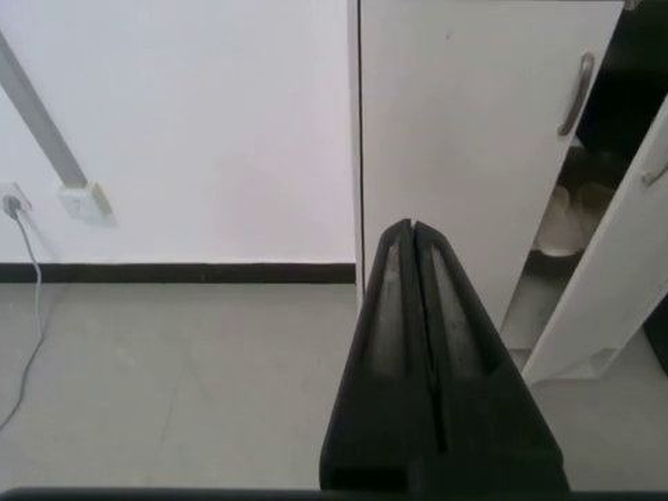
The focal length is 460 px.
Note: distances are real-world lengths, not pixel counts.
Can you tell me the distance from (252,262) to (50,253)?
0.535 m

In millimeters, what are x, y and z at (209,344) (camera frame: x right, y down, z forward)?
(-321, 244, 1214)

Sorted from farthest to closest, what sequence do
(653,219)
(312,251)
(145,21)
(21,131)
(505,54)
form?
(312,251), (21,131), (145,21), (653,219), (505,54)

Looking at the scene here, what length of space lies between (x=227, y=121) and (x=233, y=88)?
0.076 metres

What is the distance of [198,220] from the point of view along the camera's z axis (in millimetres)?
1167

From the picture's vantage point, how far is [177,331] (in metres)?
1.244

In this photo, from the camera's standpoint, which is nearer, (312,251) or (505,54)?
(505,54)

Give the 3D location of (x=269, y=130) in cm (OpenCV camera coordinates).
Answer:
(-13.2, -24.9, 96.3)

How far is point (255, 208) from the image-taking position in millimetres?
1124

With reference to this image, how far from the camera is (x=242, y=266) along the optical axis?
1.273m

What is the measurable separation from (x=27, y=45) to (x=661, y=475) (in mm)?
1548

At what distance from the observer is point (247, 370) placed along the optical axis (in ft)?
3.809

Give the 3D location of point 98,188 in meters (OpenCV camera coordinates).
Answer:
(-0.542, -0.143, 1.106)

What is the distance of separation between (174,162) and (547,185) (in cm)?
77.5

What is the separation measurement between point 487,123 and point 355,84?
175 mm

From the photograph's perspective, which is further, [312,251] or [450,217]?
[312,251]

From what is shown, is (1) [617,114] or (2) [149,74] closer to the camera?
(1) [617,114]

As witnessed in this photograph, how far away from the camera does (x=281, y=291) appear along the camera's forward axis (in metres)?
1.305

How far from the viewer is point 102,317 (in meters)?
1.289

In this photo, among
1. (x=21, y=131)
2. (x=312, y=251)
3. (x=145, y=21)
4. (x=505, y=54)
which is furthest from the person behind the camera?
(x=312, y=251)

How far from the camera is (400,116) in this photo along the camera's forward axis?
1.820ft

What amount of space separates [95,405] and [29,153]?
0.592 metres

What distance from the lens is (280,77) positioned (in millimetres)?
878
